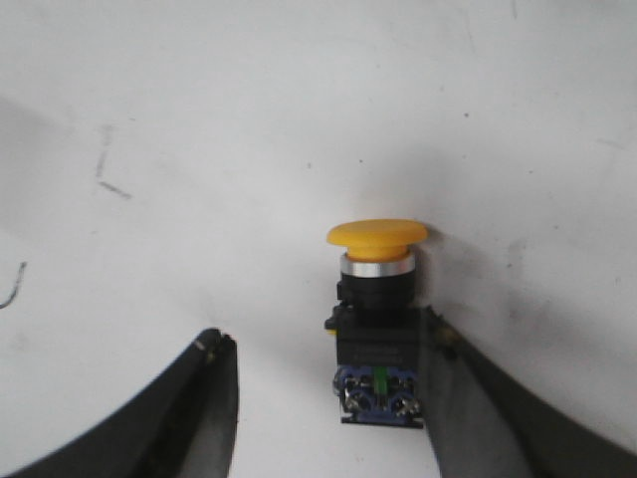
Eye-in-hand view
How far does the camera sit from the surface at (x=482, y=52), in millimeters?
188 mm.

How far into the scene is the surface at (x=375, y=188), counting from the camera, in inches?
8.0 in.

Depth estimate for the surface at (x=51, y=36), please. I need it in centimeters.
22.5 cm.

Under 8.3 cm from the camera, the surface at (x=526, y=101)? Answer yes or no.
No.

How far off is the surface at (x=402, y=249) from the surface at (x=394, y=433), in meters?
0.087 m.

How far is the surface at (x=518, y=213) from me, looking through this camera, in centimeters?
19.3 cm.

